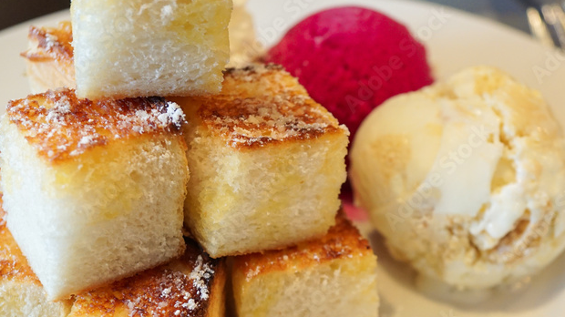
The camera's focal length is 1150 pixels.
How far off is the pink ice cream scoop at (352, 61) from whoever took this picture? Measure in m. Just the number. 0.350
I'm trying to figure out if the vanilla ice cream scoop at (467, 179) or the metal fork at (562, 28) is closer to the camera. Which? vanilla ice cream scoop
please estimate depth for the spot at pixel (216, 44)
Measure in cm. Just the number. 27.0
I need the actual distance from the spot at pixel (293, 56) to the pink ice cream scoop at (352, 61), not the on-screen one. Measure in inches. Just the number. 0.7
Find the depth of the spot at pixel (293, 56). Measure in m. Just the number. 0.355
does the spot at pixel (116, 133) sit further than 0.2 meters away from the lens Yep.
